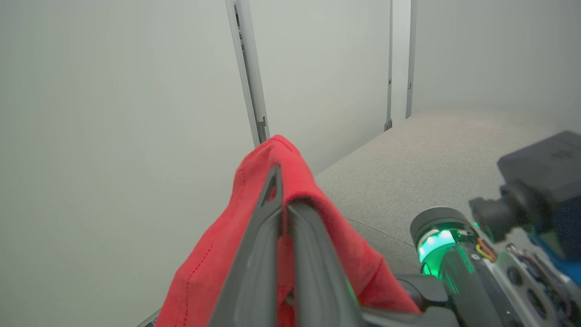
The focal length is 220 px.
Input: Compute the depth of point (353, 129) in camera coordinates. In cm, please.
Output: 123.1
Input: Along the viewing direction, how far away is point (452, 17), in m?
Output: 0.991
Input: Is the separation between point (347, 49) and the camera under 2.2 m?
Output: yes
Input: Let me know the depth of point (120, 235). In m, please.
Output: 0.532
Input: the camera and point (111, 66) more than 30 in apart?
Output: no
